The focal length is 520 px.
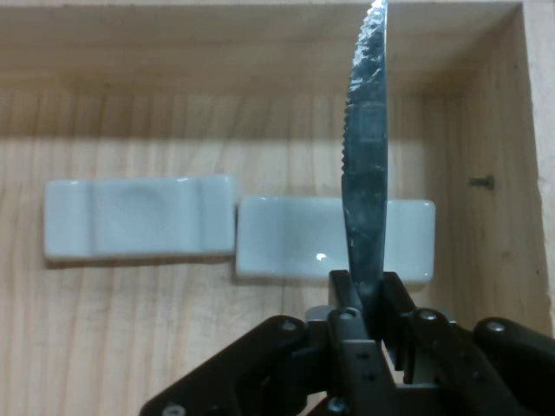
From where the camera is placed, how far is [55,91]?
31.7cm

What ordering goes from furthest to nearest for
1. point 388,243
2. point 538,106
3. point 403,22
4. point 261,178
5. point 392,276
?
point 261,178 → point 388,243 → point 403,22 → point 538,106 → point 392,276

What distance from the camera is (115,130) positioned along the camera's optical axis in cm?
31.2

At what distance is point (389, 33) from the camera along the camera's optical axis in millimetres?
252

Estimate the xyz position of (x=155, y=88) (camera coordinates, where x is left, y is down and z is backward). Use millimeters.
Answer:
(72, -70, -309)

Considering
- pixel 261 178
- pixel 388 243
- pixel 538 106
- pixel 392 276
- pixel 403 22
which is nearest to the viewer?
pixel 392 276

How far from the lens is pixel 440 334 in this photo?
0.125 metres

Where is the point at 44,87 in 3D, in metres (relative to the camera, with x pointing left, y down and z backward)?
(0.138, -0.071, -0.313)

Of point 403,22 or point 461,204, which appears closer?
point 403,22

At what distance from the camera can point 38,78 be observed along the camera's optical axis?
0.303m

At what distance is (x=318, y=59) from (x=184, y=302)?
0.149 m

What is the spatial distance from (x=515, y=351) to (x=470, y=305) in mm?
162

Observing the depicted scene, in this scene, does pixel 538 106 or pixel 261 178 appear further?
pixel 261 178

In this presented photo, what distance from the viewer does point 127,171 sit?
306mm

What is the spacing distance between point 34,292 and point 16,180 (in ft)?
0.219

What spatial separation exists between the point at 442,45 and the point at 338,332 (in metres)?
0.184

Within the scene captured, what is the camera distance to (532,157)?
213 mm

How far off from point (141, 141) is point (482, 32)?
0.191 meters

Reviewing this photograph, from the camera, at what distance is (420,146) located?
0.303 m

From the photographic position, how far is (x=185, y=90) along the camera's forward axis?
0.310 metres

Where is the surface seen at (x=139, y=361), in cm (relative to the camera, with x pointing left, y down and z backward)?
(7.4, 8.3, -28.2)
